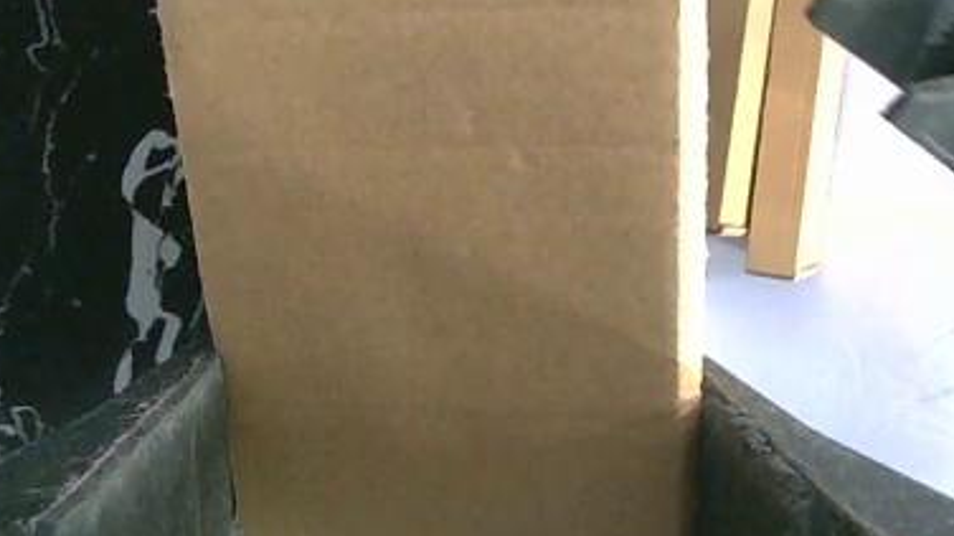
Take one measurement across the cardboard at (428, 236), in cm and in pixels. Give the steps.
Physical size ~ 6.1 cm
Edges: (199, 236), (701, 236)
Apparent size = 701 - 199 = 502 px
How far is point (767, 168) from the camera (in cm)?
60.9
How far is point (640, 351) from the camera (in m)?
0.118
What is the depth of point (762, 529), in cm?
10.0
